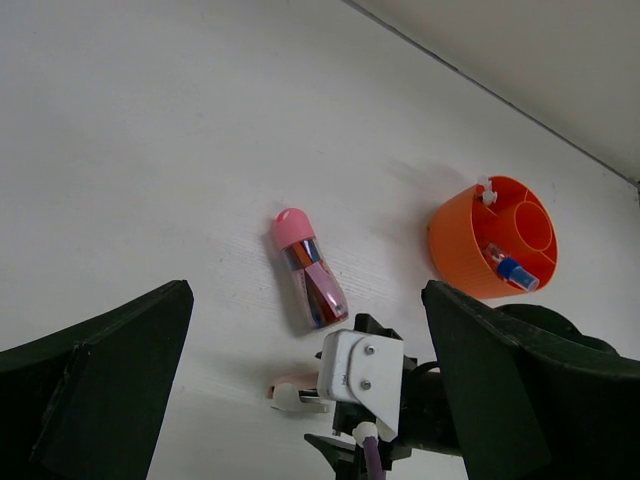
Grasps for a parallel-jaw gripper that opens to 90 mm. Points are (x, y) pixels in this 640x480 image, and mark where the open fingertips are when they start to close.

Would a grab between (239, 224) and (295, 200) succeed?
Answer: No

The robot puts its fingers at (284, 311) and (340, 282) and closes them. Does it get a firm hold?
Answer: Yes

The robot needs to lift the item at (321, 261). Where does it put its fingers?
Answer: [[268, 279], [335, 262]]

